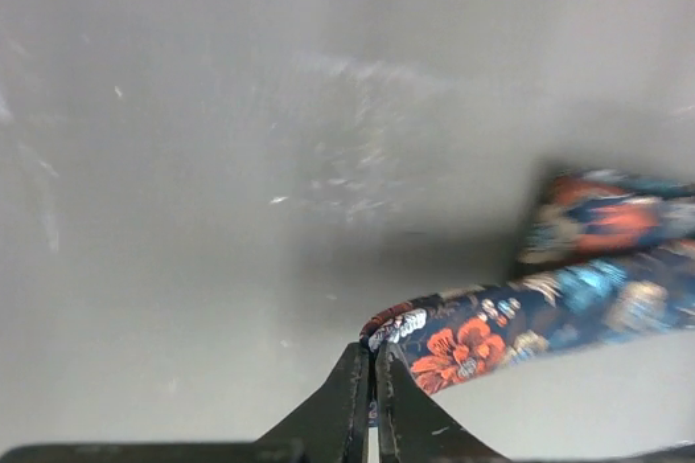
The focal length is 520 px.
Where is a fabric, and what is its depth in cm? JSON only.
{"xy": [629, 257], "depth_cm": 19.0}
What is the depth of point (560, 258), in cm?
19.0
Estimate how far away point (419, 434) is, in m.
0.082
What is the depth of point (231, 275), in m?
0.167
